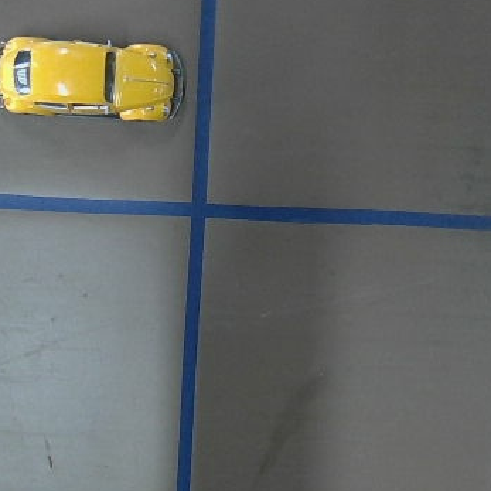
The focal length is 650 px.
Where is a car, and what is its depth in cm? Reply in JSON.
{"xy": [47, 77], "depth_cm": 40.7}
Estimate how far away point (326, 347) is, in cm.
48.6
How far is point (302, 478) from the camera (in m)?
0.508
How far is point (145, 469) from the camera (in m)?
0.504
